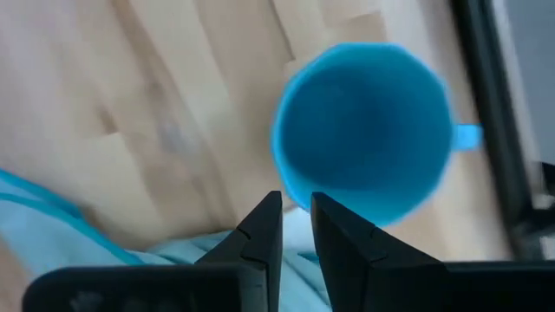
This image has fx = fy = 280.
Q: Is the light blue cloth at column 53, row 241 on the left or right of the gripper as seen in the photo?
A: left
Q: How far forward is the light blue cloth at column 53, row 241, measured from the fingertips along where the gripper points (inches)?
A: 2.9
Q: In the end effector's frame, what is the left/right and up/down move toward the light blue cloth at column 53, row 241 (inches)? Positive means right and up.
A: [-6.9, -3.0]
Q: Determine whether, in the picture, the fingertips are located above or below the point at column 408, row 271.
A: above
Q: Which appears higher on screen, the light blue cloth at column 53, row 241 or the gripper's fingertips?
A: the gripper's fingertips
